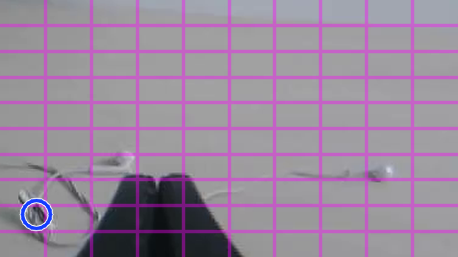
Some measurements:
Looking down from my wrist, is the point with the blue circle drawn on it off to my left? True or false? true
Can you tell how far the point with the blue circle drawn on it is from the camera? ~40.5 centimetres
